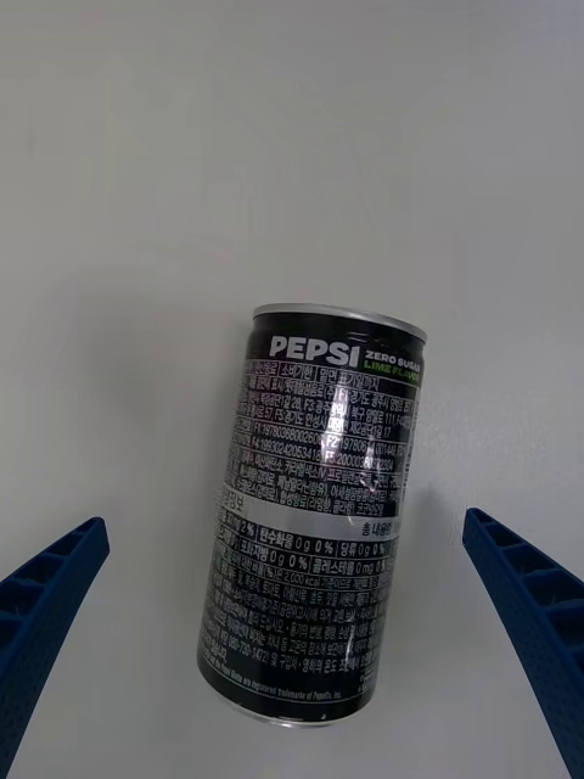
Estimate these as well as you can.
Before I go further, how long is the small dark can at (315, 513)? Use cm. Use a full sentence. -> End to end, the small dark can at (315, 513) spans about 10.3 cm.
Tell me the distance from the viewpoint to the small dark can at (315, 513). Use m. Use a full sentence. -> The small dark can at (315, 513) is at a depth of 0.119 m.
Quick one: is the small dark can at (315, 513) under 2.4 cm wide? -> No.
